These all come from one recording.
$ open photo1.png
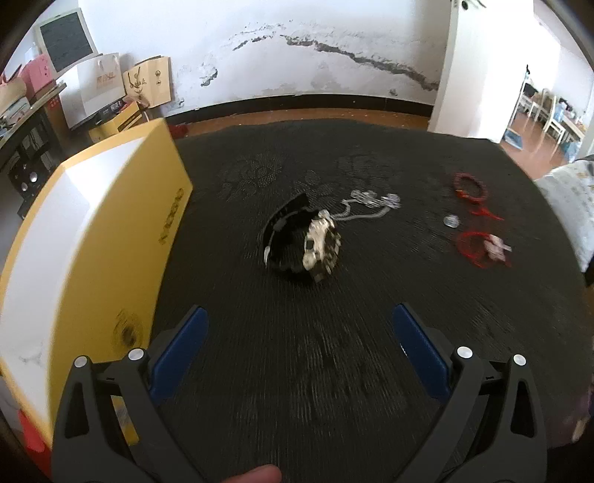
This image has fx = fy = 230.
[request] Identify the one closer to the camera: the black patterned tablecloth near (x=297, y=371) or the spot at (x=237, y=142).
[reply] black patterned tablecloth near (x=297, y=371)
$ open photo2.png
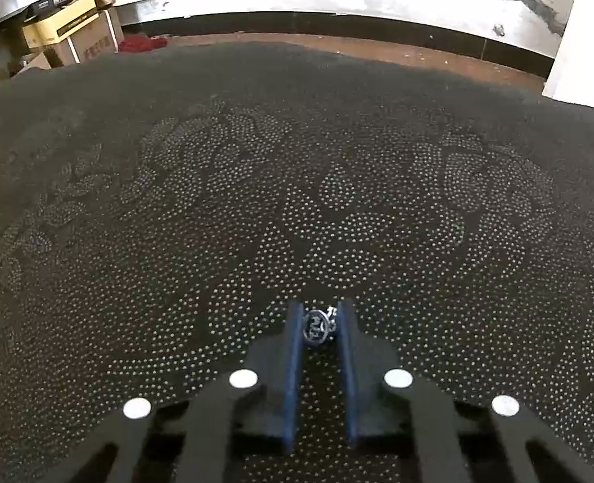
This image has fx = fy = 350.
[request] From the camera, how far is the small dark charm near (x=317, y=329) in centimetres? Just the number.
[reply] 12.7
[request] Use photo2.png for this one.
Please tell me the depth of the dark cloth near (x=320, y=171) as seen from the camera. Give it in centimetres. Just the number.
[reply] 17.5
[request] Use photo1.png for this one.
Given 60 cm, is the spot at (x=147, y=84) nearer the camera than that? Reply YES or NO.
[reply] NO.
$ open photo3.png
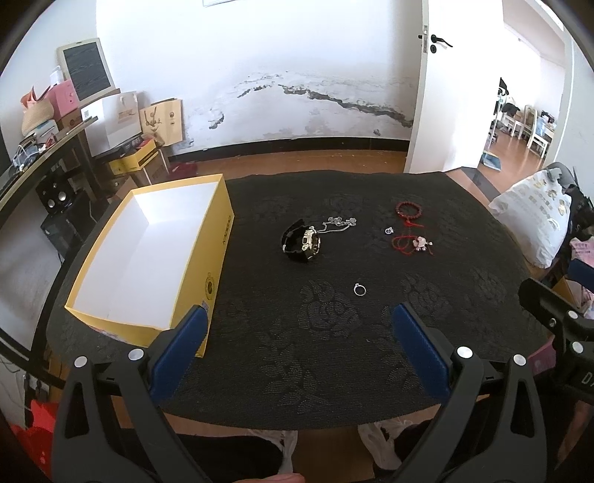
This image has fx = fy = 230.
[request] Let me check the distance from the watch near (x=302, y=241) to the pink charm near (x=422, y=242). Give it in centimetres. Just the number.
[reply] 24.3
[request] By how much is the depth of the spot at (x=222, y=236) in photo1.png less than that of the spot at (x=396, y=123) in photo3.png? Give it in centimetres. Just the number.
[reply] 129.4
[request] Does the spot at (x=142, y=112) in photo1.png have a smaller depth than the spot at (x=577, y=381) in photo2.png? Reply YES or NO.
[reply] NO.
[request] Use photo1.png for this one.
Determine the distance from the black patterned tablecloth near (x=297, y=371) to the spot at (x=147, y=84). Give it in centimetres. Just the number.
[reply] 164.0
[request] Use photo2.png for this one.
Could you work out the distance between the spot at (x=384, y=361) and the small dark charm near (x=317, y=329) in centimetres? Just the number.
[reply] 4.0
